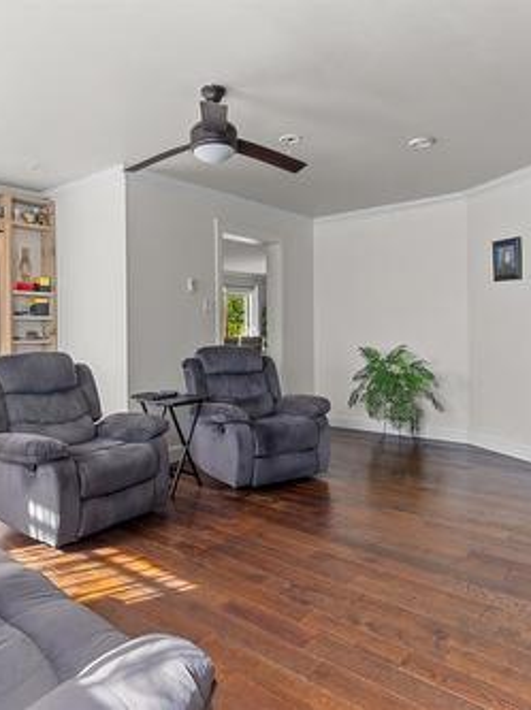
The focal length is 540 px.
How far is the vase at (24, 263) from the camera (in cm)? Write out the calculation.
Opposite edges: (25, 246), (24, 281)
True span ~ 32.4 cm
Apparent span = sqrt((25 - 24)**2 + (281 - 246)**2) = 35 px
Depth = focal length * true span / apparent span = 540 * 32.4 / 35 = 499.9 cm
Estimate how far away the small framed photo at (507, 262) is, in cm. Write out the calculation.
Opposite edges: (507, 237), (507, 281)
True span ~ 38.6 cm
Apparent span = 281 - 237 = 44 px
Depth = focal length * true span / apparent span = 540 * 38.6 / 44 = 473.7 cm
